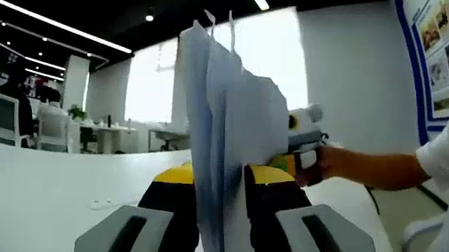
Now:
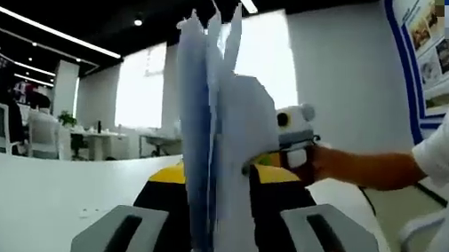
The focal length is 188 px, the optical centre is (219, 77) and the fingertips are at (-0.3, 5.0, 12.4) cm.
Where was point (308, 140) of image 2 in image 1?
[316, 141]
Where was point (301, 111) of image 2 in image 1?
[309, 113]
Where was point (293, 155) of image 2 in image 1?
[305, 156]
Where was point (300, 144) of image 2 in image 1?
[309, 145]
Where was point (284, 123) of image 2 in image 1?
[292, 125]
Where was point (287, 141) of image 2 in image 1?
[296, 143]
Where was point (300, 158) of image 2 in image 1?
[310, 159]
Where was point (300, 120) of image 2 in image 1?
[307, 122]
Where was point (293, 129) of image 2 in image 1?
[300, 130]
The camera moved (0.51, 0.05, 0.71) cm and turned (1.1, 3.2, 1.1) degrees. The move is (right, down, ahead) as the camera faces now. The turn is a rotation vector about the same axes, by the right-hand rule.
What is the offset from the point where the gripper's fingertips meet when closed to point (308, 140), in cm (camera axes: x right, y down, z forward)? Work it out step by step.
Same point in image 1: (316, 141)
Lens distortion: too large to triangulate
Depth by eye ~ 27.8 cm
Right of the camera ~ 14.8 cm
Down from the camera ~ 10.6 cm
From the fingertips = (right, down, depth) - fingertips = (14.8, 10.6, 27.8) - (-0.3, 5.0, 12.4) = (15.1, 5.6, 15.4) cm
Between the fingers? no
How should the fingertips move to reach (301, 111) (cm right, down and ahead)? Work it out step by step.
Same point in image 1: (309, 113)
Lens distortion: too large to triangulate
Depth by eye ~ 29.4 cm
Right of the camera ~ 13.9 cm
Down from the camera ~ 5.7 cm
From the fingertips = (right, down, depth) - fingertips = (13.9, 5.7, 29.4) - (-0.3, 5.0, 12.4) = (14.2, 0.7, 17.0) cm
Between the fingers? no
